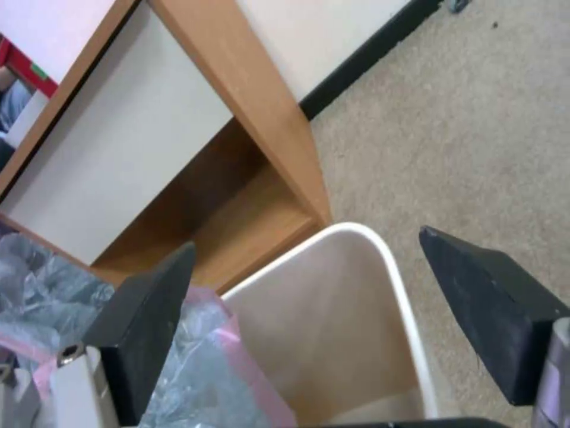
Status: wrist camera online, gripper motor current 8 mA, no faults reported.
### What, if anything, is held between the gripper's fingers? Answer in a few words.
Nothing; the fingers are open

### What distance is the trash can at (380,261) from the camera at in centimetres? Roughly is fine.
20 cm

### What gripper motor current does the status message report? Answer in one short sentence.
The reported gripper motor current is 8 mA.

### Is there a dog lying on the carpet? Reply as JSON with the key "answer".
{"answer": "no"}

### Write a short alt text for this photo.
Open gripper above a white bin

